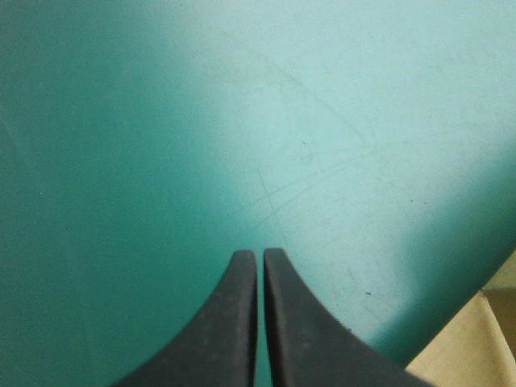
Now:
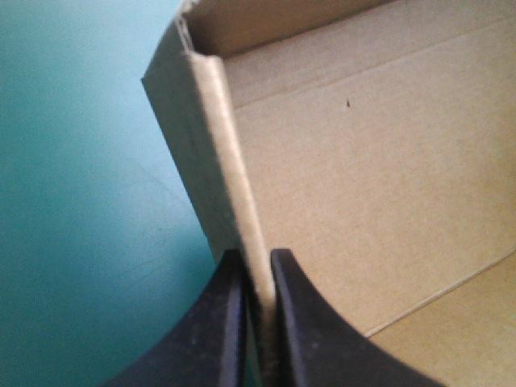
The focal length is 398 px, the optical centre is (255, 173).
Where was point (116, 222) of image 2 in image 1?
[251, 134]
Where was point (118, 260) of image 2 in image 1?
[256, 180]
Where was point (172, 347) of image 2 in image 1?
on the gripper
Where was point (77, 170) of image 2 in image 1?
[200, 71]
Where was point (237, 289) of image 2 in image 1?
on the gripper
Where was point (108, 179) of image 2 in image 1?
[237, 81]
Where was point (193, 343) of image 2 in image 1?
on the gripper
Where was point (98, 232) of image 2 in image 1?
[231, 146]
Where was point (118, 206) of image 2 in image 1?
[251, 114]
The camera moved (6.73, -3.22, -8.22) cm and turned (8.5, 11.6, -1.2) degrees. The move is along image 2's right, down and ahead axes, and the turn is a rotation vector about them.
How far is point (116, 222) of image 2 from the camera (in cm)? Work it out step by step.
Match in image 1: (251, 134)
Lens distortion: small
Corrected for the turn = (251, 134) rotated by (-8.5, -11.6, 1.2) degrees = (169, 192)
Parallax in x = 169 - 116 = 53 px
Pixels from centre = 169 - 255 = -86 px
Depth = (focal length · move right - pixels from centre · move ahead) / parallax = (398 · 6.73 - (-86) · (-8.22)) / 53 = (2678.54 - 706.92) / 53 = 1971.62 / 53 = 37.2 cm
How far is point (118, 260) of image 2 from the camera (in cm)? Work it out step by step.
Match in image 1: (256, 180)
Lens distortion: small
Corrected for the turn = (256, 180) rotated by (-8.5, -11.6, 1.2) degrees = (173, 240)
Parallax in x = 173 - 118 = 55 px
Pixels from centre = 173 - 255 = -82 px
Depth = (focal length · move right - pixels from centre · move ahead) / parallax = (398 · 6.73 - (-82) · (-8.22)) / 55 = (2678.54 - 674.04) / 55 = 2004.5 / 55 = 36.4 cm
